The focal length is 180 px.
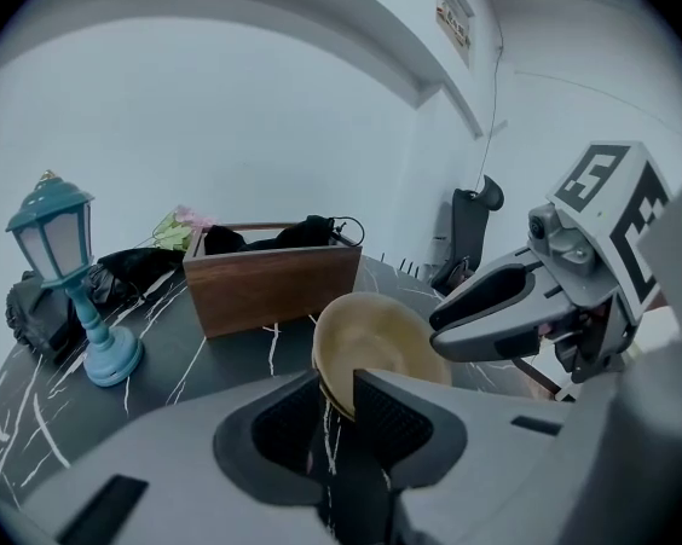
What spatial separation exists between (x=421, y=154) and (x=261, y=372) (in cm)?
99.1

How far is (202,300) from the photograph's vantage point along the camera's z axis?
14.8 centimetres

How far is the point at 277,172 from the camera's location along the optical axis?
1.538 ft

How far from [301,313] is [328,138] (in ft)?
1.842

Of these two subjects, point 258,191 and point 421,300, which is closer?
point 421,300

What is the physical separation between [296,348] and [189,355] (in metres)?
0.116

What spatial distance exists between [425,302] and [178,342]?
375 mm

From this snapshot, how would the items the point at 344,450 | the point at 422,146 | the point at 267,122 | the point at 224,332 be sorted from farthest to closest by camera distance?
the point at 422,146 > the point at 267,122 > the point at 224,332 > the point at 344,450

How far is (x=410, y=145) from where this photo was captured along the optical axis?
2.480 feet

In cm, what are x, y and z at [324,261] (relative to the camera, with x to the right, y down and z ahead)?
(-1.9, -1.3, 20.9)

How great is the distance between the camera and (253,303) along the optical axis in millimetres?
182

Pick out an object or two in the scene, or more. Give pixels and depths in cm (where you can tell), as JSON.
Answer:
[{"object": "wooden box", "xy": [270, 288], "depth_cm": 18.5}, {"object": "blue lamp", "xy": [67, 278]}]

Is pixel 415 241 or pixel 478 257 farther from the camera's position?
pixel 478 257

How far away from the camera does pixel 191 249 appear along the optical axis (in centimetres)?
14.9

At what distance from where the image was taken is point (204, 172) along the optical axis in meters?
0.349

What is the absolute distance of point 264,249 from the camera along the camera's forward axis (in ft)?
0.708

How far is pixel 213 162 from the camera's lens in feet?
1.152

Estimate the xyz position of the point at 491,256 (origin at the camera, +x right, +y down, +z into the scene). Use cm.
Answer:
(112.8, -12.9, 115.4)
